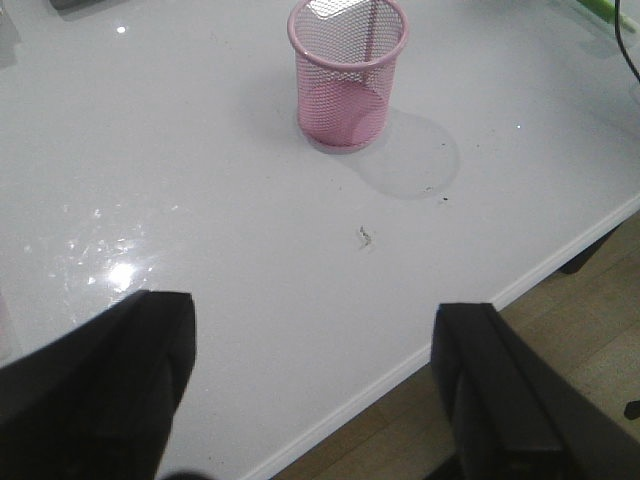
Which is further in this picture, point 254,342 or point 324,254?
point 324,254

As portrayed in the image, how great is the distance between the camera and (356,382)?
33.3cm

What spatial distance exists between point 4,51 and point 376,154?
1.244 ft

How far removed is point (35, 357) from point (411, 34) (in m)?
0.483

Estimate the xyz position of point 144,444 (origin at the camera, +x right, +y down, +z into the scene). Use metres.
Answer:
(-0.028, 0.036, 0.079)

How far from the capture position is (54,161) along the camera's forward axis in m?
0.420

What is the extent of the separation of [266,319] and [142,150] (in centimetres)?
18.9

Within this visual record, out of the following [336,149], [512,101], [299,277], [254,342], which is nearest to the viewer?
[254,342]

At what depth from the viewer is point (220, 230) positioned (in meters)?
0.388

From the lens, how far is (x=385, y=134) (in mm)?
434

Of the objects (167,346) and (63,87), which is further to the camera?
(63,87)

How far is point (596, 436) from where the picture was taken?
71mm

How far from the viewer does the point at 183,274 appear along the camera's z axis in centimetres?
37.0

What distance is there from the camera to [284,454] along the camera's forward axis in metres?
0.312

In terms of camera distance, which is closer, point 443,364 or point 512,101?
point 443,364

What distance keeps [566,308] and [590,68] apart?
891 millimetres

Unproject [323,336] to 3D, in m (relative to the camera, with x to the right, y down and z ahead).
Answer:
(0.002, 0.084, 0.348)

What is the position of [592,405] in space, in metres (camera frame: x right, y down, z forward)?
(0.043, 0.029, 0.078)

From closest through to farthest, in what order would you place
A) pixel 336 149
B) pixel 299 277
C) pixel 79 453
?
pixel 79 453, pixel 299 277, pixel 336 149

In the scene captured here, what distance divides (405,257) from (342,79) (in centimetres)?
14.1

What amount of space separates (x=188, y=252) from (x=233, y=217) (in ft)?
0.146

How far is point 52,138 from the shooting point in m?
0.432

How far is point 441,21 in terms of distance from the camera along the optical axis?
1.654 ft
